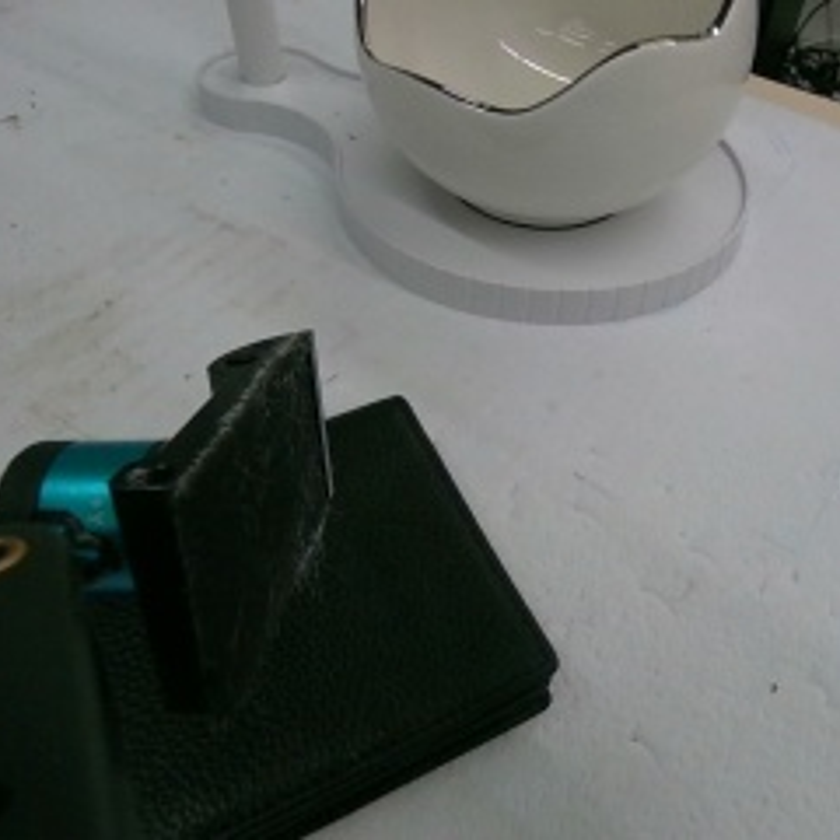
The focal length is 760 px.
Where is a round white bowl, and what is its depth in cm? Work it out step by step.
Pixel: (526, 141)
Edges: (379, 113), (729, 113)
Span in the image = 729 - 379 = 350 px
True span ≈ 11.3 cm
Distance from the camera = focal length × true span / span in the image = 760 × 11.3 / 350 = 24.5 cm
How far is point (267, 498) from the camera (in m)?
0.092
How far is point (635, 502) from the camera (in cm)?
21.7
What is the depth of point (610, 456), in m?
0.227
